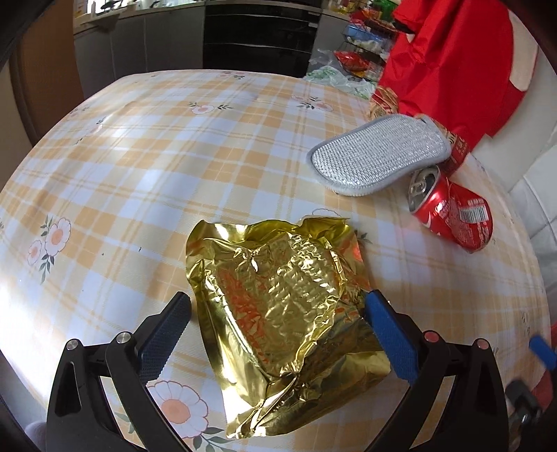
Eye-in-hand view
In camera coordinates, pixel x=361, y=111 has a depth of 32 centimetres.
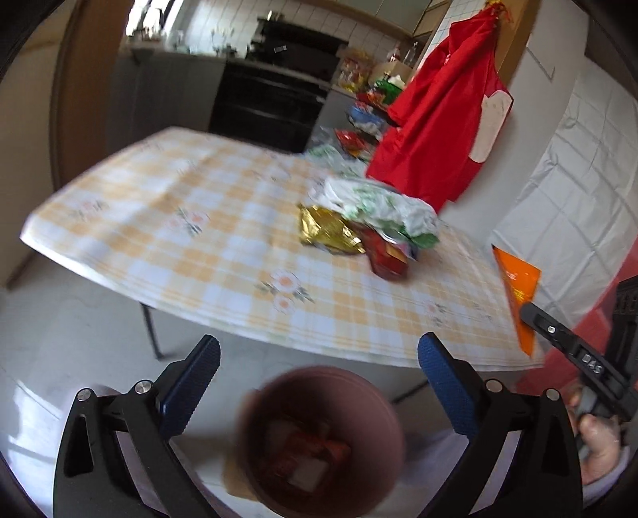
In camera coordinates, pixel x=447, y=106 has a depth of 56 centimetres.
